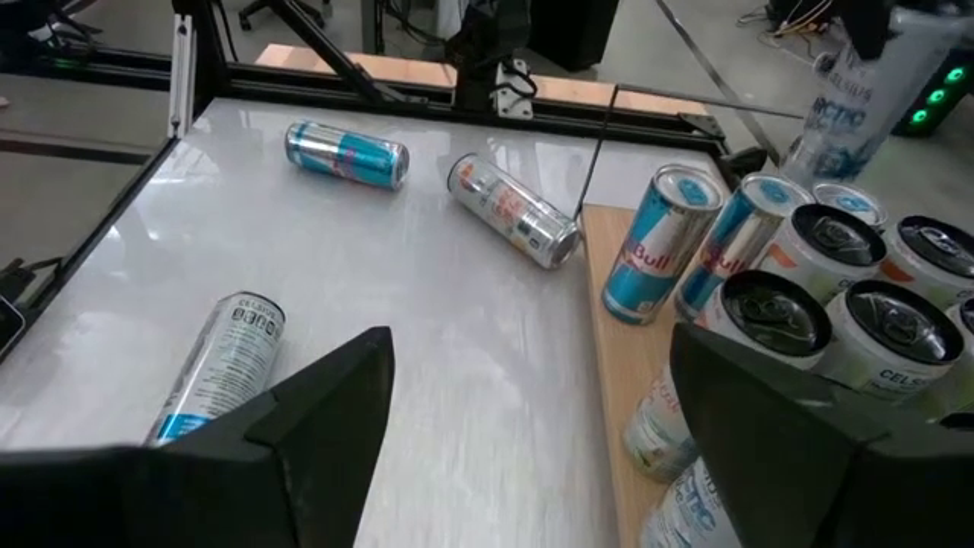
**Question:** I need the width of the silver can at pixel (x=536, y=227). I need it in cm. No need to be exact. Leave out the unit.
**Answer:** 5

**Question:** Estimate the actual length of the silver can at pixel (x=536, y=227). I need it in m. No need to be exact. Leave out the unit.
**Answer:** 0.16

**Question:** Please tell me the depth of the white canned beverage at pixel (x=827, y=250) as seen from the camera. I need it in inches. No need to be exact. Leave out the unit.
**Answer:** 11

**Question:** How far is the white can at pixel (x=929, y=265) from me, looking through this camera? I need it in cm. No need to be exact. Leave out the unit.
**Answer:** 28

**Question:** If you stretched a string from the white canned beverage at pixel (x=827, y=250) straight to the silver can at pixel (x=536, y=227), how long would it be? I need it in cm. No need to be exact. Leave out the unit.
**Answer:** 26

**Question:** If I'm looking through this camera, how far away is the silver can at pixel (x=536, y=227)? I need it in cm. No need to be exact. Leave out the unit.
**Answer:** 50

